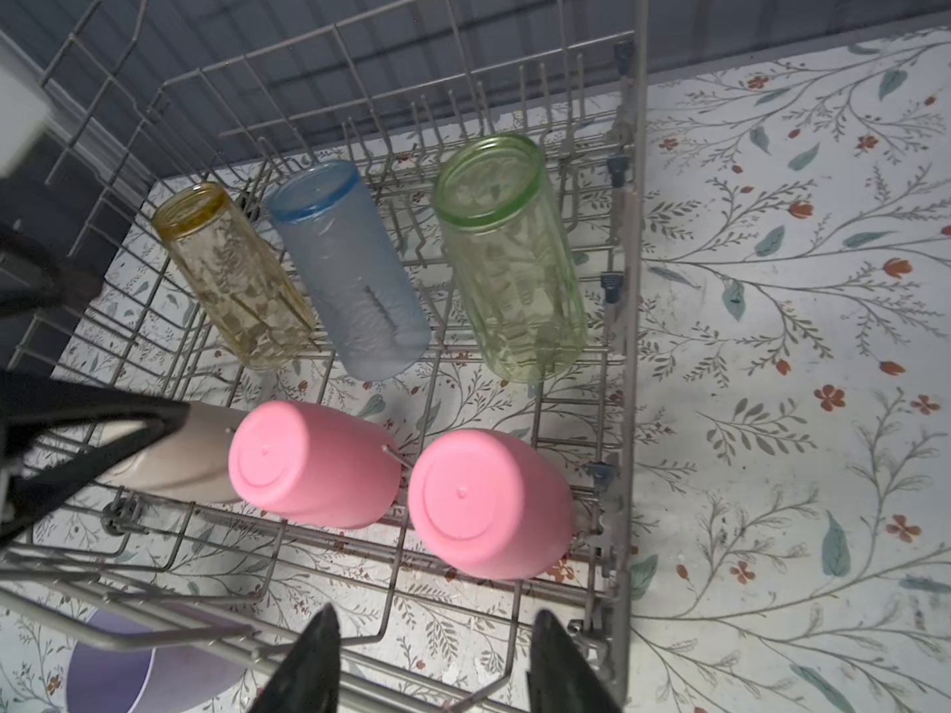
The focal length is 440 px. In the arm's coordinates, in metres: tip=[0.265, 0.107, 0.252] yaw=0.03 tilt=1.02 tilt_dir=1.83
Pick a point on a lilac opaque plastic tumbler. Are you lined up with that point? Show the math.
Lilac opaque plastic tumbler: at (168, 691)
Where the gripper would land, going straight down: (564, 647)
Gap right in the picture ≈ -0.244 m
Gap up in the picture ≈ -0.025 m
Picture right, in the arm's axes = (cos(yaw), sin(yaw)) = (cos(0.03), sin(0.03)) = (1.000, 0.030)
Picture up, in the arm's axes = (-sin(yaw), cos(yaw)) = (-0.030, 1.000)
Move = gap right × picture right + gap up × picture up = -0.244 × (1.000, 0.030) + (-0.025) × (-0.030, 1.000) = (-0.243, -0.032) m
Target = tip + move = (0.265, 0.107) + (-0.243, -0.032) = (0.022, 0.075) m
Length of the move = √((-0.243)² + (-0.032)²) = 0.245 m
Lined up (within 0.02 m)? 0.245 ≥ 0.02, so no
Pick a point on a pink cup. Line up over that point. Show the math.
Pink cup: at (309, 465)
Where the gripper would land, going straight down: (564, 647)
Gap right in the picture ≈ -0.113 m
Gap up in the picture ≈ 0.081 m
Picture right, in the arm's axes = (cos(yaw), sin(yaw)) = (cos(0.03), sin(0.03)) = (1.000, 0.030)
Picture up, in the arm's axes = (-sin(yaw), cos(yaw)) = (-0.030, 1.000)
Move = gap right × picture right + gap up × picture up = -0.113 × (1.000, 0.030) + 0.081 × (-0.030, 1.000) = (-0.115, 0.078) m
Target = tip + move = (0.265, 0.107) + (-0.115, 0.078) = (0.150, 0.185) m
Length of the move = √((-0.115)² + 0.078²) = 0.139 m
Lined up already (within 0.02 m)? 0.139 ≥ 0.02, so no
